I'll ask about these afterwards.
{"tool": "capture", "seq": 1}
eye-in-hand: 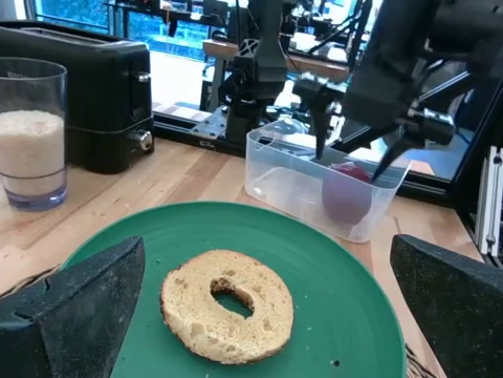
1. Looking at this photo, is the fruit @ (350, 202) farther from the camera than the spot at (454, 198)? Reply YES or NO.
NO
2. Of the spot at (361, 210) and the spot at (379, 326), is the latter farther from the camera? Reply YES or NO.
NO
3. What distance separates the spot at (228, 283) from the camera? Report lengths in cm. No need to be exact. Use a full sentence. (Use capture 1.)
The distance between the lens and the spot at (228, 283) is 28 cm.
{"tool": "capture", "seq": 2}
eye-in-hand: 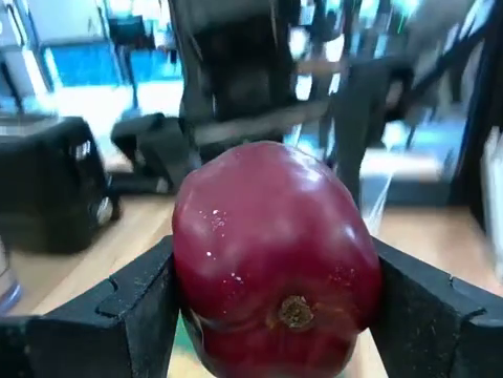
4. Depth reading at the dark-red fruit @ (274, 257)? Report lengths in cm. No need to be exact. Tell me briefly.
The dark-red fruit @ (274, 257) sits 8 cm from the camera.
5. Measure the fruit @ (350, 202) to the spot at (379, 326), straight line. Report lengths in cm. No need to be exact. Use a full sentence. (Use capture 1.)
Between the fruit @ (350, 202) and the spot at (379, 326), the distance is 17 cm.
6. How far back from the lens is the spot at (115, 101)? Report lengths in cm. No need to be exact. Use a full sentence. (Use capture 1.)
The camera's distance to the spot at (115, 101) comes out to 43 cm.
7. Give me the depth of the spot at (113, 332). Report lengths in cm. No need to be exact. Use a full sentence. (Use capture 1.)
In camera coordinates, the spot at (113, 332) has a depth of 8 cm.
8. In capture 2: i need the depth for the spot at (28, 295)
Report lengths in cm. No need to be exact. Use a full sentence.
Along the camera's viewing axis, the spot at (28, 295) is 38 cm out.
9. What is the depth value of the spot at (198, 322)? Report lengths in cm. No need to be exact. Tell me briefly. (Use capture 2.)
The spot at (198, 322) is at a depth of 8 cm.
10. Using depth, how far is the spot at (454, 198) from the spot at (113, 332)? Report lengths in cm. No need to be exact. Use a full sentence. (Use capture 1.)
The distance of the spot at (454, 198) from the spot at (113, 332) is about 58 cm.
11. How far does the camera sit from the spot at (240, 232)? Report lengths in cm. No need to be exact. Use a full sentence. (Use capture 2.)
The camera is separated from the spot at (240, 232) by 8 cm.
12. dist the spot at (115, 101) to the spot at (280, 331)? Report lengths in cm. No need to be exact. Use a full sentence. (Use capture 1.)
Measured point to point, the spot at (115, 101) and the spot at (280, 331) are 35 cm apart.
